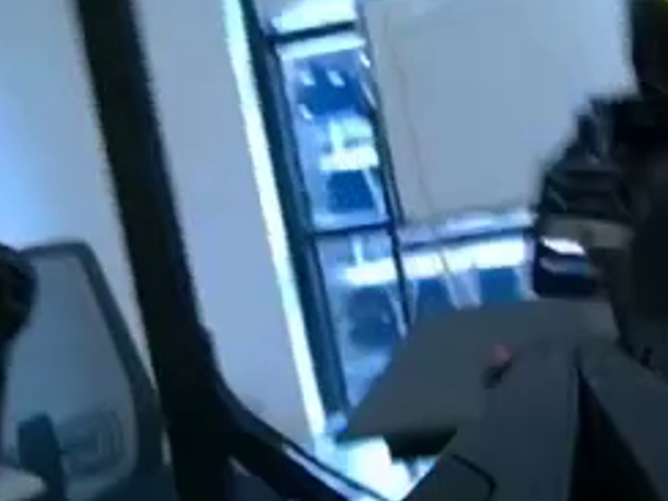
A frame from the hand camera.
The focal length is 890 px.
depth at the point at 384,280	3.76 m
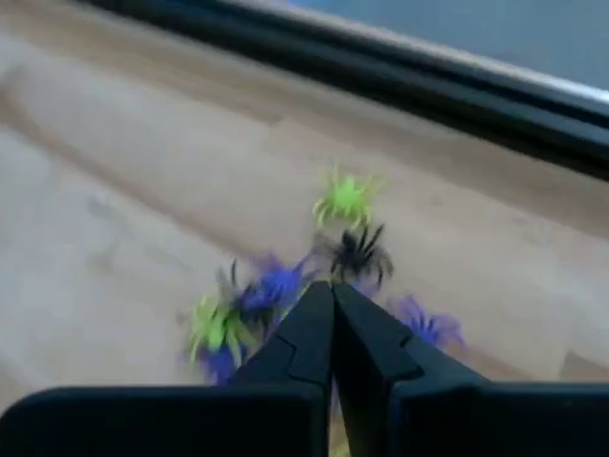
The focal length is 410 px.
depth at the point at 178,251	0.18 m
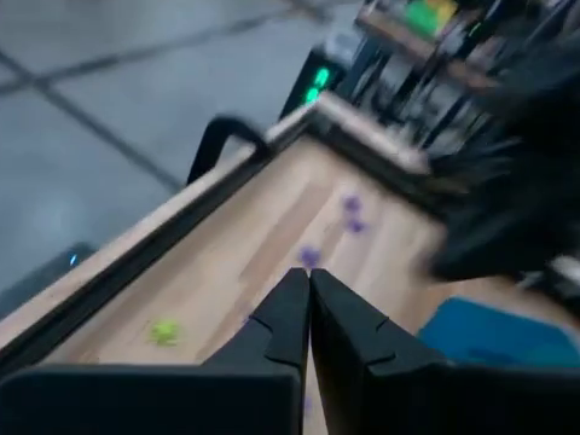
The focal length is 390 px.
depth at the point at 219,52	2.86 m
